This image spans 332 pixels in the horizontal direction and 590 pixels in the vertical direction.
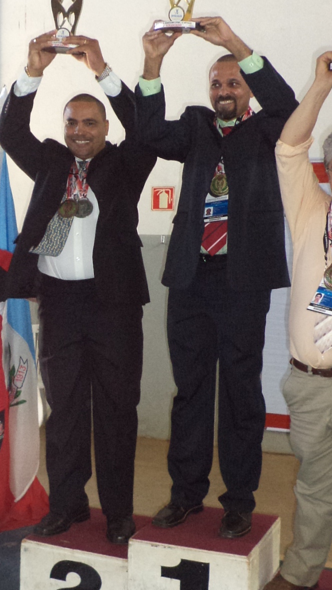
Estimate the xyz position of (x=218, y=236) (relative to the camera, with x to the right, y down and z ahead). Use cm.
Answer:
(17, -19, 238)

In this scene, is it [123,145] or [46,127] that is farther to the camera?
[46,127]

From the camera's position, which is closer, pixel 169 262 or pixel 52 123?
pixel 169 262

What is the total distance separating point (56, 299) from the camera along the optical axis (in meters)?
2.53

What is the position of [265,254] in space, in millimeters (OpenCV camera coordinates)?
(312, -127, 2312)

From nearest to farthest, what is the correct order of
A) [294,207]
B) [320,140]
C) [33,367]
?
[294,207] → [33,367] → [320,140]

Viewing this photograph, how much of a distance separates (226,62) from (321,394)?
1070 mm

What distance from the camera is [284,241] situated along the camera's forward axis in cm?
229

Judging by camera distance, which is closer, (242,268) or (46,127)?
(242,268)

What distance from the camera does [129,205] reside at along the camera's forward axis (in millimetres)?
2566

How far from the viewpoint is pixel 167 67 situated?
205 inches

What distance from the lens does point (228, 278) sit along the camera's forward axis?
2297 millimetres

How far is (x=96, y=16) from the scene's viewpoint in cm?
532

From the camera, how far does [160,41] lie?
7.49 ft

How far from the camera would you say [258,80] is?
2229 mm

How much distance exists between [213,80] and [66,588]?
1.76 metres

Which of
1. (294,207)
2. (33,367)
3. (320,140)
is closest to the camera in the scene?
(294,207)

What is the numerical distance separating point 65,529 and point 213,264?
110 centimetres

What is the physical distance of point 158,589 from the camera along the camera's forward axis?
91.8 inches

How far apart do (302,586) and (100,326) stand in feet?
3.48

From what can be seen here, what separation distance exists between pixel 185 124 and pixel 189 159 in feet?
0.39

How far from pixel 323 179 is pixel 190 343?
2.71 metres

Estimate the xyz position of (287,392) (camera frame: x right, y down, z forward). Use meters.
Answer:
(0.37, 0.30, 2.26)
